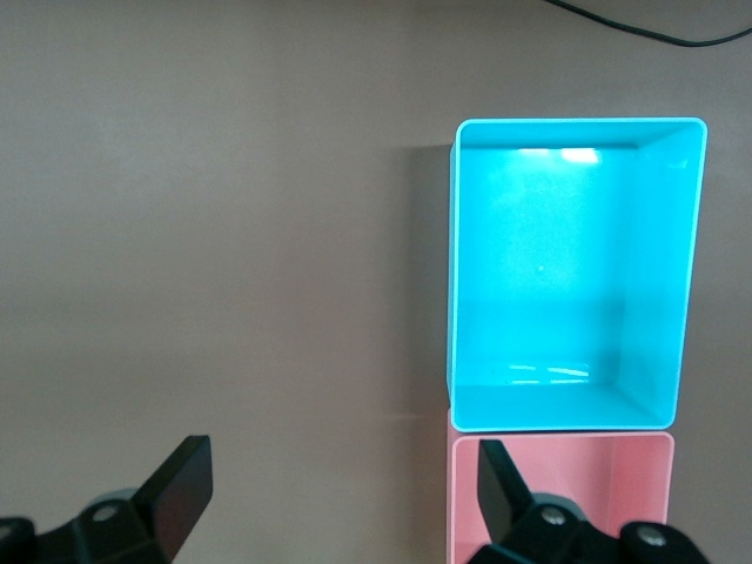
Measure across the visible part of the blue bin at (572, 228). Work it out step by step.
True size ≈ 32.2 cm
Opposite edges: (574, 429), (578, 119)
Size in the image = √((578 - 574)² + (429 - 119)²) = 310 px
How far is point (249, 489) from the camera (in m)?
0.60
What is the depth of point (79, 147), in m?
0.53
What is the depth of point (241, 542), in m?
0.62
